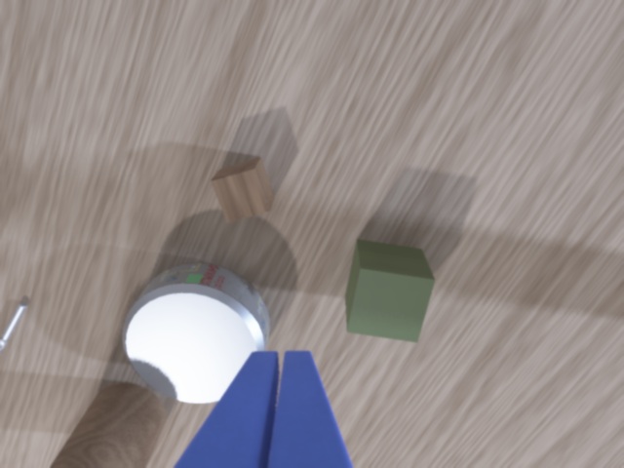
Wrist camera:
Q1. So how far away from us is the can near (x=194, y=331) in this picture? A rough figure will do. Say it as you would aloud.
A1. twenty-eight centimetres

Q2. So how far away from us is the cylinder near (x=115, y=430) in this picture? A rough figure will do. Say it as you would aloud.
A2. thirty centimetres

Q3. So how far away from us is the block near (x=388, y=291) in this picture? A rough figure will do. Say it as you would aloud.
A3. twenty-six centimetres

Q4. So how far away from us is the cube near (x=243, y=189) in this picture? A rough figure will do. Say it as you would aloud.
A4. twenty-five centimetres

